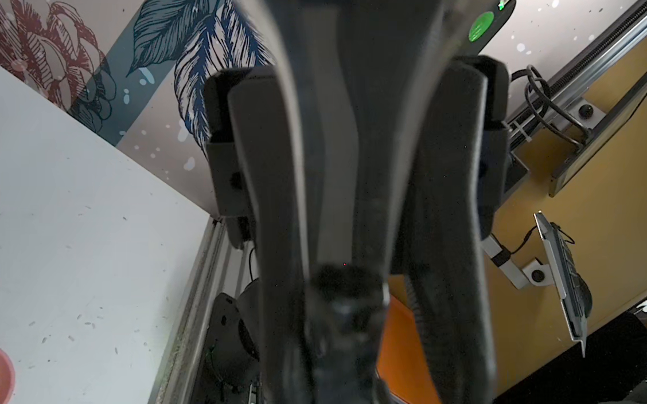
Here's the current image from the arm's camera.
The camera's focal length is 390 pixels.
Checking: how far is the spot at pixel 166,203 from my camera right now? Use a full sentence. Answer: By my estimate, the spot at pixel 166,203 is 627 mm from the camera.
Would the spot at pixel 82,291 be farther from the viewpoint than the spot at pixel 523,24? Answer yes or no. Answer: no
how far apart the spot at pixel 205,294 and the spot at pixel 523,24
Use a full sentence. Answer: As the crow flies, the spot at pixel 205,294 to the spot at pixel 523,24 is 630 mm.
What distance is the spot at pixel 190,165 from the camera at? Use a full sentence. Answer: Measured from the camera, the spot at pixel 190,165 is 714 mm away.
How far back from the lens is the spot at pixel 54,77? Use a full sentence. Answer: The z-distance from the camera to the spot at pixel 54,77 is 627 mm.
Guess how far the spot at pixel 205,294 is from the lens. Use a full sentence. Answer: The spot at pixel 205,294 is at a depth of 560 mm.
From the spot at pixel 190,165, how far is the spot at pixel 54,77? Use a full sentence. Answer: The distance of the spot at pixel 190,165 from the spot at pixel 54,77 is about 239 mm.
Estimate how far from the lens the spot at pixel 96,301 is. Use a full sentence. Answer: The z-distance from the camera to the spot at pixel 96,301 is 442 mm.
